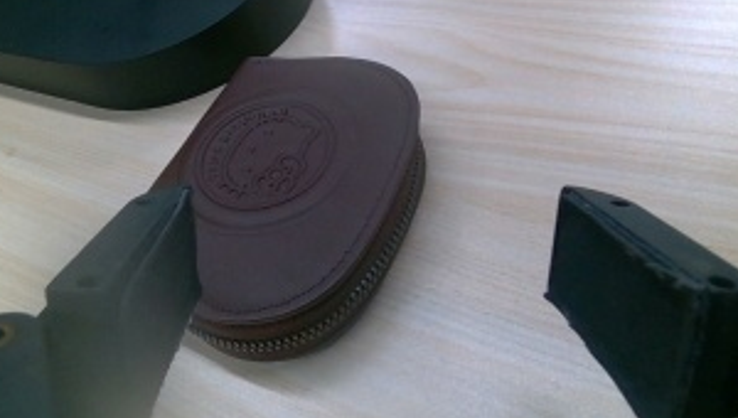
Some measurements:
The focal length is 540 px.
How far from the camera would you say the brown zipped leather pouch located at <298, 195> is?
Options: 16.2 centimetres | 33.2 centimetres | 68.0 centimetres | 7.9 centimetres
16.2 centimetres
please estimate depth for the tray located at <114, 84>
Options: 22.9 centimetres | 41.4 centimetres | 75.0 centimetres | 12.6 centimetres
22.9 centimetres
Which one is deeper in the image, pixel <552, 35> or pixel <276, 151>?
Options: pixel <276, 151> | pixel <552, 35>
pixel <552, 35>
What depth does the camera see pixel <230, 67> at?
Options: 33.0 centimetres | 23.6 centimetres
23.6 centimetres
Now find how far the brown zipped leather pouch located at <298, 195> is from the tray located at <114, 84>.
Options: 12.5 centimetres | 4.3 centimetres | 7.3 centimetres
12.5 centimetres
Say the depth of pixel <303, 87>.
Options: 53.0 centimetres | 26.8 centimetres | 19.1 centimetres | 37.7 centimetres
19.1 centimetres
